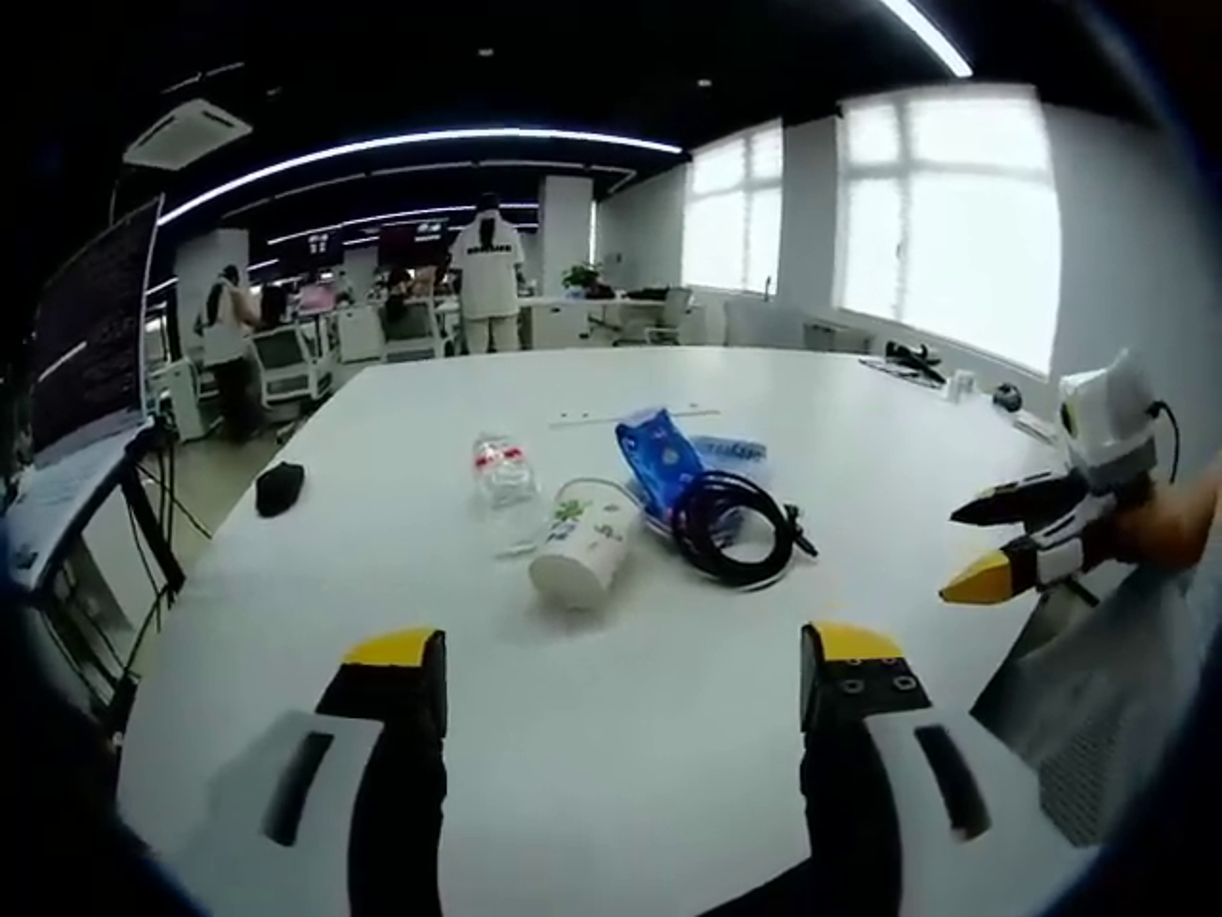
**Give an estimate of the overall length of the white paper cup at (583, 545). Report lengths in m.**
approx. 0.097 metres

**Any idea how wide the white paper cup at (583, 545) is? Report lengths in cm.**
approx. 5.5 centimetres

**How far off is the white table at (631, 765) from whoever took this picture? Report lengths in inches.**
approx. 6.4 inches

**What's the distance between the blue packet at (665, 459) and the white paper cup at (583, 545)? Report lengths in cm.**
approx. 15.8 centimetres

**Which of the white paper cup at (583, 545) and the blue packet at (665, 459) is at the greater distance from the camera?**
the blue packet

